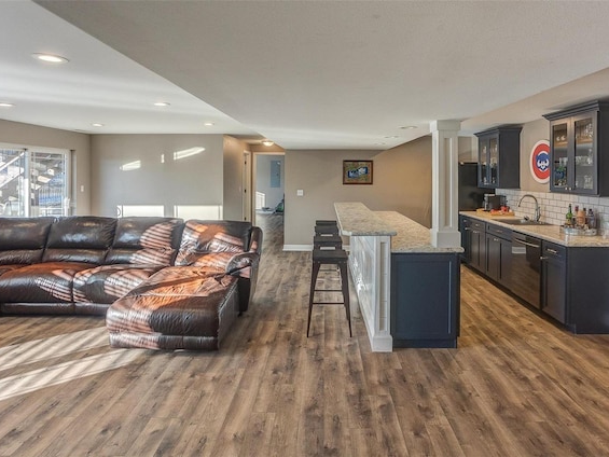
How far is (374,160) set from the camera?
8721mm

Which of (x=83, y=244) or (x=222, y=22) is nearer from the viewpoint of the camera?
(x=222, y=22)

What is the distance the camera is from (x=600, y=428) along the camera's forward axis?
254 cm

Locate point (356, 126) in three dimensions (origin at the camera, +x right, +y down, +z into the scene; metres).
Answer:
(0.55, -1.07, 4.77)

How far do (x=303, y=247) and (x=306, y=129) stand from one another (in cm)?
410

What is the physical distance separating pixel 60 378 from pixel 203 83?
2.30 meters

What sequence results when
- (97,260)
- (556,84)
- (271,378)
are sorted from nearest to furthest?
(556,84), (271,378), (97,260)

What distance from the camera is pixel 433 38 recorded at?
69.2 inches

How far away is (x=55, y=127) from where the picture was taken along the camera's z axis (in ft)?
24.6

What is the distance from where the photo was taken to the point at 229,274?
4662mm

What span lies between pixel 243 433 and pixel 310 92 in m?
2.08

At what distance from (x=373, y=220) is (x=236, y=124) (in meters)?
3.14

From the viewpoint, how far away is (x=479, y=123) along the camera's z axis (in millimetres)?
5848

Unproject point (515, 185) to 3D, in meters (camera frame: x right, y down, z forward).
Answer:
(2.96, -0.60, 6.28)

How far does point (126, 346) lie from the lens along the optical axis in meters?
3.79

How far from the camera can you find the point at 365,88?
9.07 feet

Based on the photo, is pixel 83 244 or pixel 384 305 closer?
pixel 384 305

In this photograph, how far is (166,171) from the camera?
8549 mm

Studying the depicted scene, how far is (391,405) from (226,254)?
2718 millimetres

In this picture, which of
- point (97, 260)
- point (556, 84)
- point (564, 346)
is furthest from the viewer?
point (97, 260)

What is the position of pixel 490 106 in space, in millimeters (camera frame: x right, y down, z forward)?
(1398, -917, 3368)

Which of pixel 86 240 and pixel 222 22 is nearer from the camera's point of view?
pixel 222 22

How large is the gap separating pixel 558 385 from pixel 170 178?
23.7 ft
